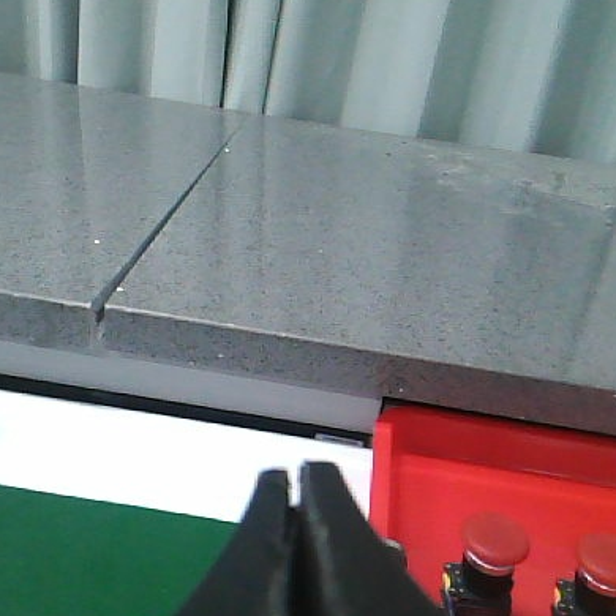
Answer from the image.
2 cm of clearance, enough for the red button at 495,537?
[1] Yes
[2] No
[2]
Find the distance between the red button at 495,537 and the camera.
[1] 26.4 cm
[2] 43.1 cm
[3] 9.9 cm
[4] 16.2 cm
[2]
